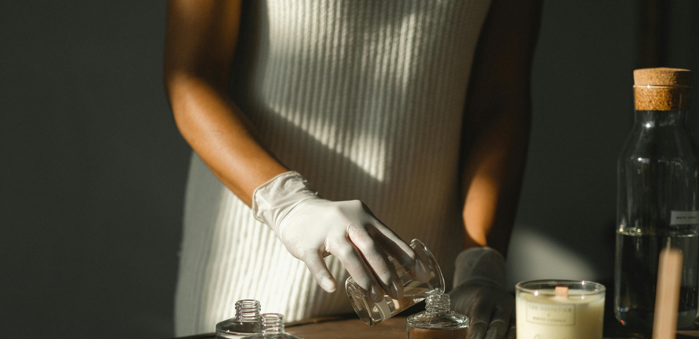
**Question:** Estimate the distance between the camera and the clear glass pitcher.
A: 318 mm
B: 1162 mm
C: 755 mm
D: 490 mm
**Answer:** C

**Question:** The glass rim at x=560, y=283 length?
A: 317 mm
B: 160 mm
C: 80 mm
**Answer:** C

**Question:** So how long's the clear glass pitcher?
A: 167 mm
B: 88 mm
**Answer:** B

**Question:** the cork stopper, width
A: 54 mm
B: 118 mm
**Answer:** A

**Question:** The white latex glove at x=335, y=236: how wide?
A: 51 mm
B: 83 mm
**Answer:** B

